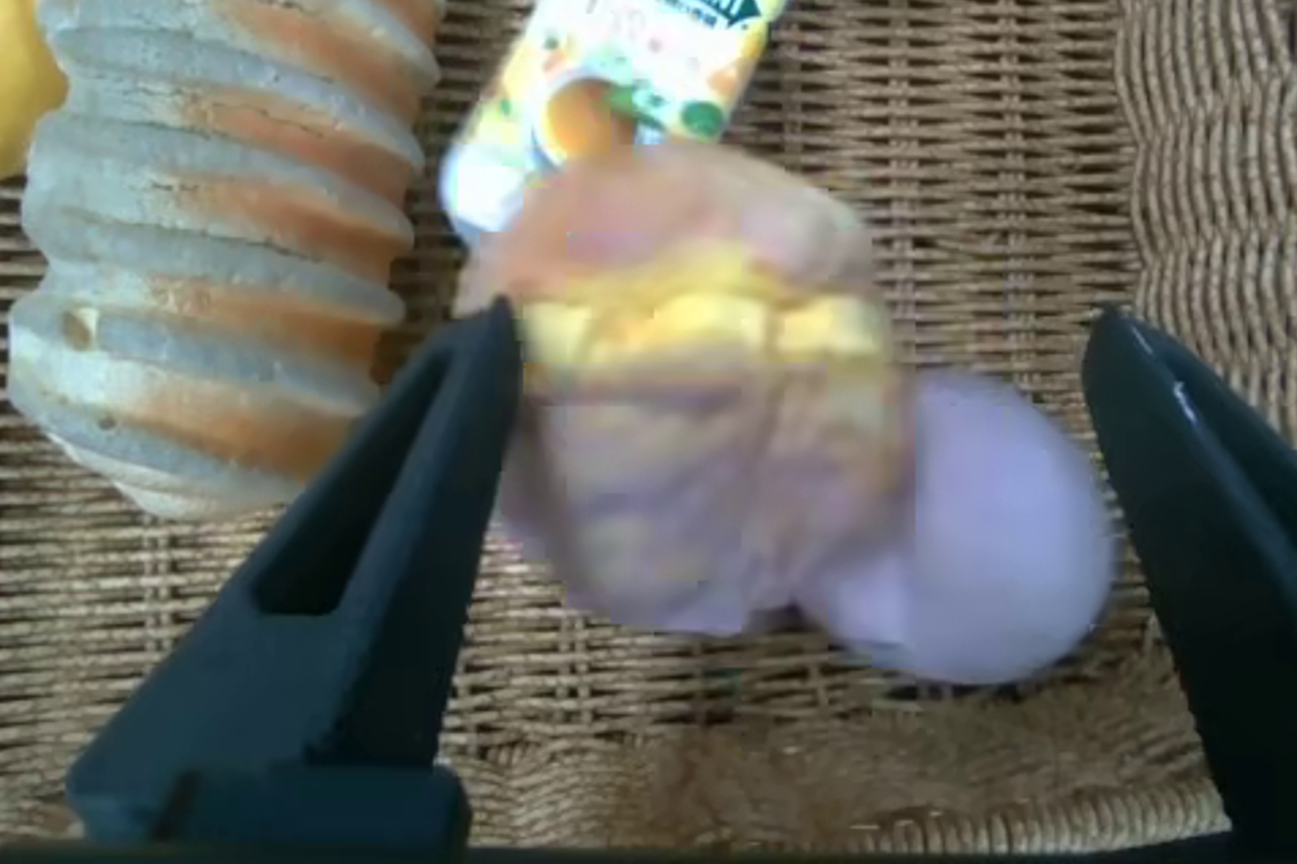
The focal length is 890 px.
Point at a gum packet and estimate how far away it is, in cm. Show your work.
Position in the image: (647, 20)
Edge pixels: (525, 22), (717, 132)
Apparent size = sqrt((717 - 525)^2 + (132 - 22)^2) = 221 px
True size: about 4.1 cm
Distance = focal length * true size / apparent size = 890 * 4.1 / 221 = 16.5 cm
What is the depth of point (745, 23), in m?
0.170
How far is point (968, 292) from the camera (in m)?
0.227
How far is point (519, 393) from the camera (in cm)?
12.1
